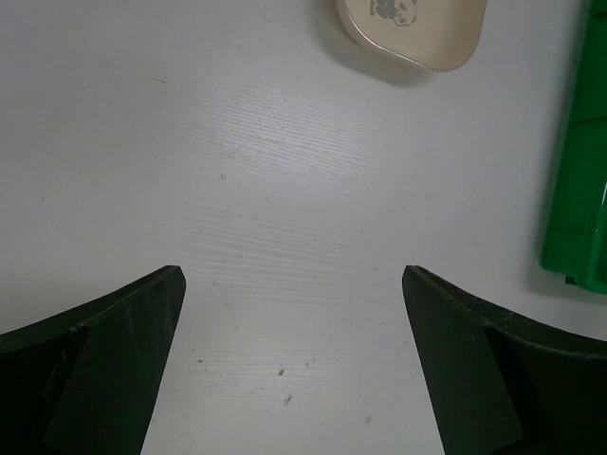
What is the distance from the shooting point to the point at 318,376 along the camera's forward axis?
0.333m

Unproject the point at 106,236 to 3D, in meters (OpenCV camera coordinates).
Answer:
(-0.141, 0.003, 0.261)

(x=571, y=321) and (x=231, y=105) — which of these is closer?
(x=231, y=105)

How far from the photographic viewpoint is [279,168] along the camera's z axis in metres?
0.304

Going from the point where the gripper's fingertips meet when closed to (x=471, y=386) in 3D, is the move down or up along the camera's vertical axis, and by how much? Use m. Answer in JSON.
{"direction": "down", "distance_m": 0.021}

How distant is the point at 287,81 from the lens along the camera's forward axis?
0.301 m

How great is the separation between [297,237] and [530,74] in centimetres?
31.9

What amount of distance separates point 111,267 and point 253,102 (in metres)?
0.163

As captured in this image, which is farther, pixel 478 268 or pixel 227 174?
pixel 478 268

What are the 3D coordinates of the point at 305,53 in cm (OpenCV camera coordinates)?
(0.0, -14.8, 30.5)

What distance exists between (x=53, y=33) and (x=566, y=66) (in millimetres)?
499

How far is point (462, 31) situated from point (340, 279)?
25.8 centimetres

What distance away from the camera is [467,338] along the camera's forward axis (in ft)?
0.304

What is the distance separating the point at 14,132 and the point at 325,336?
0.906 feet

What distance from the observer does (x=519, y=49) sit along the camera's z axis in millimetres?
391

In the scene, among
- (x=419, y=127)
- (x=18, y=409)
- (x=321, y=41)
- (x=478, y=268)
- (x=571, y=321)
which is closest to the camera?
(x=18, y=409)

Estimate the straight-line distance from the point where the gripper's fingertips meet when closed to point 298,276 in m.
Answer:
0.169

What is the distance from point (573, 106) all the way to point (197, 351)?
1.568ft

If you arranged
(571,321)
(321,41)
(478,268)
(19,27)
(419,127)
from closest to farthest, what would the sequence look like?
(19,27)
(321,41)
(419,127)
(478,268)
(571,321)

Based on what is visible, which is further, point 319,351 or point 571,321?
point 571,321

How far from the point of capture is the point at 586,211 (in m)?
0.388

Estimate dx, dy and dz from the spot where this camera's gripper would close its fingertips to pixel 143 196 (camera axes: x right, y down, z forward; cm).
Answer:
(-11.2, -4.2, 11.9)

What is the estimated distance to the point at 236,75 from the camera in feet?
0.937

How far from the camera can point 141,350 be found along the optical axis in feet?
0.370

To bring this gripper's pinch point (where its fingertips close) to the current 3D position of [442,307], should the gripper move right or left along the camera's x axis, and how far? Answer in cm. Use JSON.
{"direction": "right", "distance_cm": 4.6}

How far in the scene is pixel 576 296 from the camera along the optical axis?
45.9 cm

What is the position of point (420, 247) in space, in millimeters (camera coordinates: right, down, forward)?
(112, 15, 363)
